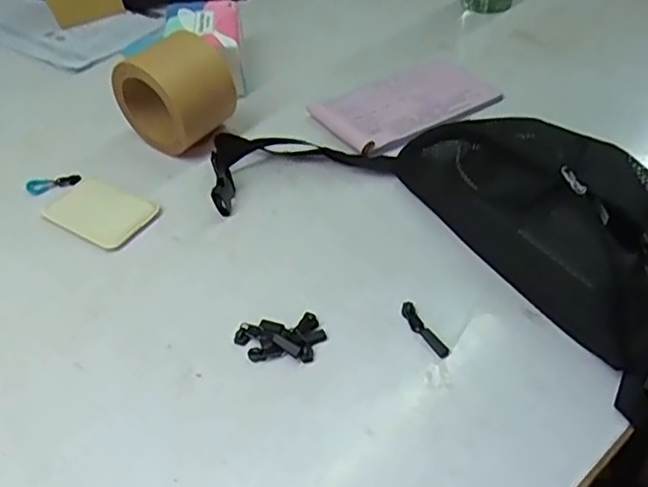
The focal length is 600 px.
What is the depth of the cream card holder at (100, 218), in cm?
57.5
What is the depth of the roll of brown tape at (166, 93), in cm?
62.3
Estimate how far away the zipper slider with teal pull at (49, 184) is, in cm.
61.2
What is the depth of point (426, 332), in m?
0.457
